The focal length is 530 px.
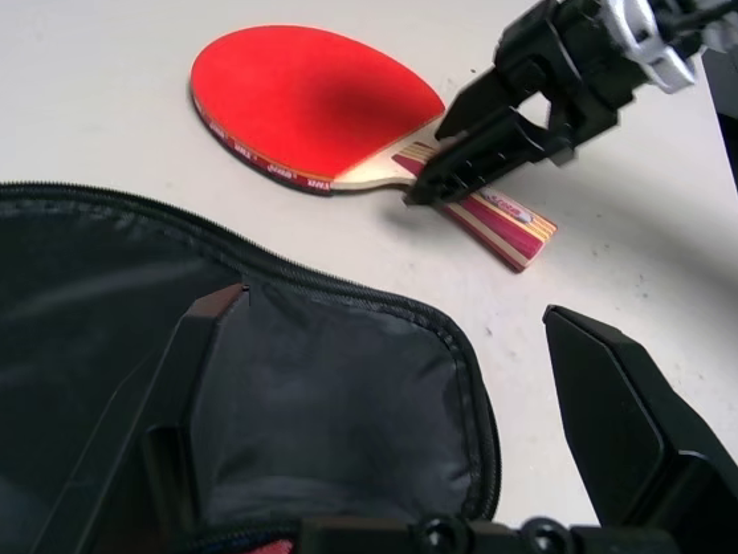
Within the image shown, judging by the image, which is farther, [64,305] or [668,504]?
[64,305]

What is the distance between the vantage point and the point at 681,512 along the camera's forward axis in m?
0.083

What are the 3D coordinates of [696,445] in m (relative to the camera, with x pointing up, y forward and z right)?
(-0.026, 0.080, 0.050)

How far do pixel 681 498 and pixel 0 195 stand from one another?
11.00 inches

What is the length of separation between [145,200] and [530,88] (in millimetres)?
198

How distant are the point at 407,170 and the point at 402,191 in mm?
14

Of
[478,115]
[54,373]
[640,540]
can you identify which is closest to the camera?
[640,540]

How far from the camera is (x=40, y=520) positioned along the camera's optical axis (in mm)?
167

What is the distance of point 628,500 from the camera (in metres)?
0.089

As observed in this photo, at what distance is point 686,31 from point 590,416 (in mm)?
190

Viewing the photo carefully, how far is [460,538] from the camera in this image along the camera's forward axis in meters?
0.060

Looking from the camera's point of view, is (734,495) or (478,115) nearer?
(734,495)

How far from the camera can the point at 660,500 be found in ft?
0.276

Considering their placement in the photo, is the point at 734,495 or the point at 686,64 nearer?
the point at 734,495

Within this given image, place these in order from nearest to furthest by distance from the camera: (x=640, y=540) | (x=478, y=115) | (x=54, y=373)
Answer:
(x=640, y=540) < (x=54, y=373) < (x=478, y=115)

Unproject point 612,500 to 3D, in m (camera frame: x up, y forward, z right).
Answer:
(-0.040, 0.094, 0.044)

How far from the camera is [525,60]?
246 millimetres

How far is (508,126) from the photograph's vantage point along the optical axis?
252 millimetres

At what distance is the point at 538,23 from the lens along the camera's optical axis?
0.239 metres

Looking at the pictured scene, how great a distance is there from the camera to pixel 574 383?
113 mm

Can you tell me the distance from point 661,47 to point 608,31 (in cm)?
2.2

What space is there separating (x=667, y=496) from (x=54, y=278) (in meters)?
0.235

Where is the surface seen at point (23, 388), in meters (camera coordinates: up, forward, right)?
(-0.042, 0.193, -0.131)
